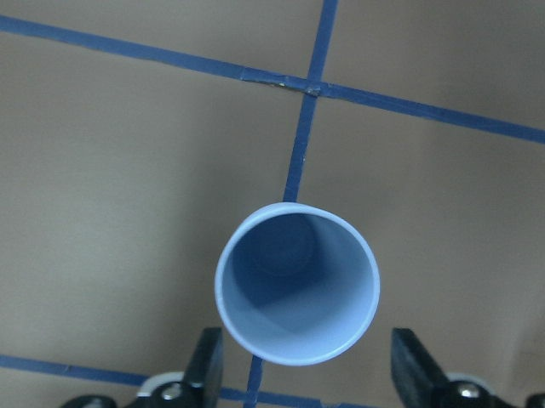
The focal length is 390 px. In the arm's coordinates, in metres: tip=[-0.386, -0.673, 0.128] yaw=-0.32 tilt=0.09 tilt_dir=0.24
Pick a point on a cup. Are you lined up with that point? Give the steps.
Cup: at (298, 280)
Going straight down, the gripper lands at: (280, 270)
Gap right in the image ≈ 0.012 m
Gap up in the image ≈ -0.005 m
Image right, in the arm's axes = (cos(yaw), sin(yaw)) = (cos(-0.32), sin(-0.32)) = (0.949, -0.315)
Image up, in the arm's axes = (-sin(yaw), cos(yaw)) = (0.315, 0.949)
Move = gap right × image right + gap up × image up = 0.012 × (0.949, -0.315) + (-0.005) × (0.315, 0.949) = (0.010, -0.009) m
Target = tip + move = (-0.386, -0.673) + (0.010, -0.009) = (-0.376, -0.682) m
Distance to move = √(0.010² + (-0.009)²) = 0.013 m
Lined up (within 0.02 m)? 0.013 < 0.02, so yes
